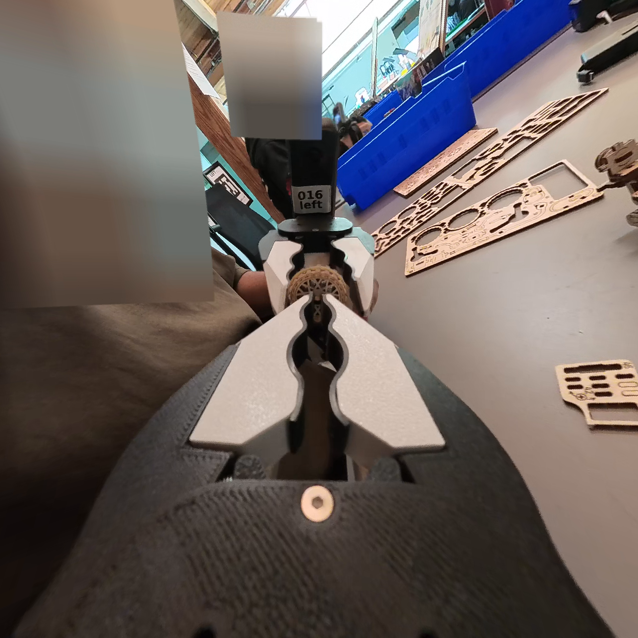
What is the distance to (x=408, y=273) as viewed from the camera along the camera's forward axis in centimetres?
30.6

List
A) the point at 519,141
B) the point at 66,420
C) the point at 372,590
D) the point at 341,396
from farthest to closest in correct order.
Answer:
the point at 519,141
the point at 66,420
the point at 341,396
the point at 372,590

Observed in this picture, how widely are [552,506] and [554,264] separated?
164 millimetres

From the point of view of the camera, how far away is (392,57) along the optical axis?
14.409 ft

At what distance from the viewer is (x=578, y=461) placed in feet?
0.39

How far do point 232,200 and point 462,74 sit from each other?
4.335 feet

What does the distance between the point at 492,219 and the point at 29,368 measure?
384mm

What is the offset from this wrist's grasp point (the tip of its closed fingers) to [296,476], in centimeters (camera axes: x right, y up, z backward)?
(-1.7, -12.9, -4.3)

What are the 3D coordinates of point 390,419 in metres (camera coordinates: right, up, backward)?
(0.019, -0.026, -0.070)

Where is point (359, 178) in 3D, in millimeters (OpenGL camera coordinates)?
(85, 296, -564)

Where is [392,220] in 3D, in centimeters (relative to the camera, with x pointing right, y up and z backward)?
(12.3, 16.4, -44.8)

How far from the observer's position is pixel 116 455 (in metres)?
0.15

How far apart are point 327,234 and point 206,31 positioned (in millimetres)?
6021

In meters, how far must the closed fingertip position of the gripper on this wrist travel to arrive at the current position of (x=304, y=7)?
7.01

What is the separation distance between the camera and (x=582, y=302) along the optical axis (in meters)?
0.17

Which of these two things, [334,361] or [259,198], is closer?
[334,361]

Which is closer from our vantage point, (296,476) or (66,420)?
(66,420)

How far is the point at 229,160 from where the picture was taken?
176.9 cm

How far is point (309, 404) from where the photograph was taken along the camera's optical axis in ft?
0.81

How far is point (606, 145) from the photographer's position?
250 mm

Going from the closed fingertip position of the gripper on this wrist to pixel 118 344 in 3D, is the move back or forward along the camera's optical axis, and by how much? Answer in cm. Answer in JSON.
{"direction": "forward", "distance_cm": 3.1}

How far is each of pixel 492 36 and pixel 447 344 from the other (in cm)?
85.3

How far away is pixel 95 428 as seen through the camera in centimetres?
14.7

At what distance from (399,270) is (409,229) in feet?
0.31

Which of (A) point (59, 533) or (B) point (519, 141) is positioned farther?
(B) point (519, 141)

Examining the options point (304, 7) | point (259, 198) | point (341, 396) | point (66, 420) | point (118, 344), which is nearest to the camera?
point (341, 396)

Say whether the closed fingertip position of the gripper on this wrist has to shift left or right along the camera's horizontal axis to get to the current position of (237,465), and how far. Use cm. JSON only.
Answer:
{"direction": "left", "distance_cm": 1.8}
